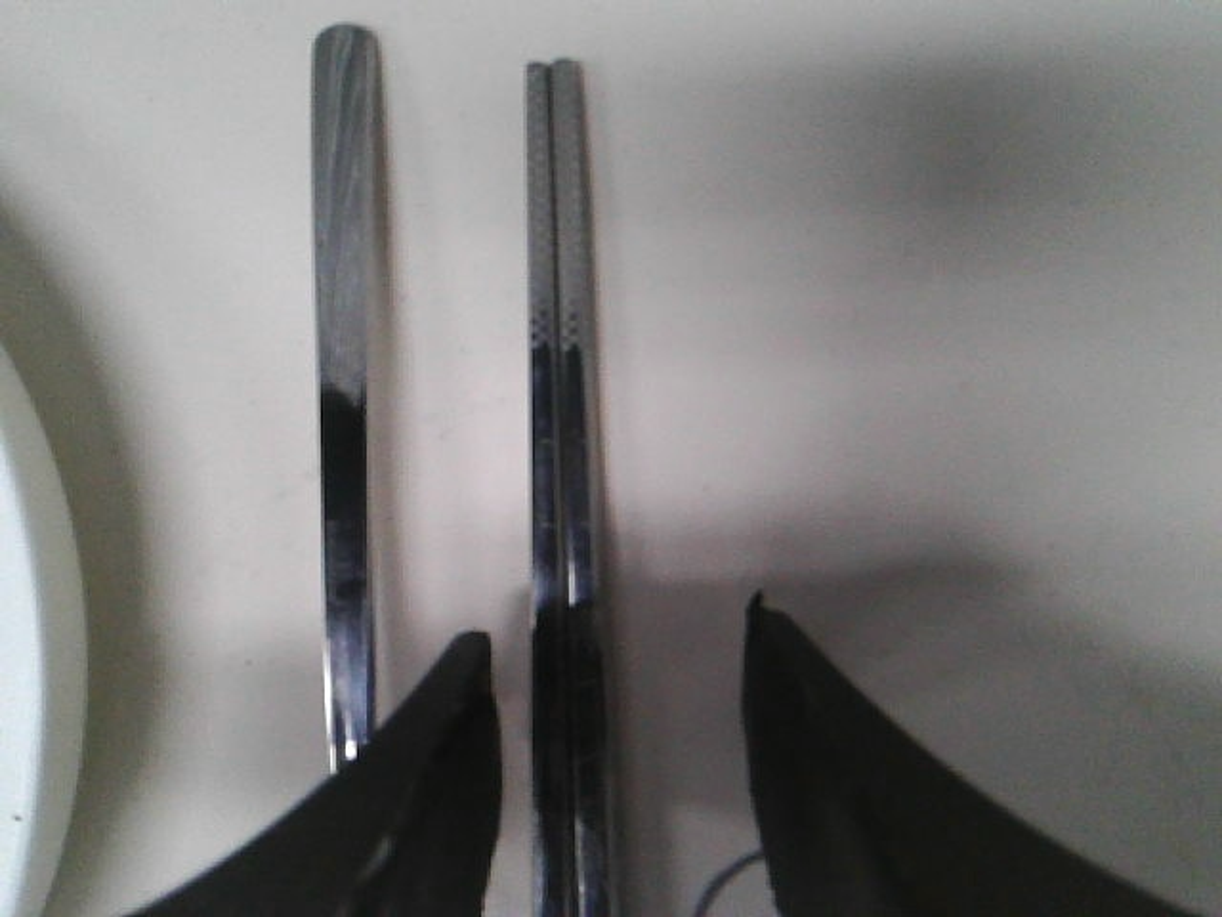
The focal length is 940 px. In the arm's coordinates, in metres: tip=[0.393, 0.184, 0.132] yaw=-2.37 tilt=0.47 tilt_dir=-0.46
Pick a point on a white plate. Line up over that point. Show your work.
White plate: at (41, 574)
Going straight down, the gripper lands at: (645, 675)
Offset right in the image ≈ -0.077 m
Offset up in the image ≈ 0.017 m
Image right, in the arm's axes = (cos(yaw), sin(yaw)) = (cos(-2.37), sin(-2.37)) = (-0.717, -0.697)
Image up, in the arm's axes = (-sin(yaw), cos(yaw)) = (0.697, -0.717)
Move = offset right * image right + offset up * image up = -0.077 * (-0.717, -0.697) + 0.017 * (0.697, -0.717) = (0.067, 0.041) m
New position = tip + move = (0.393, 0.184) + (0.067, 0.041) = (0.460, 0.225) m
Distance to move = sqrt(0.067^2 + 0.041^2) = 0.079 m
Lined up before the move (within 0.02 m)? 0.079 >= 0.02, so no
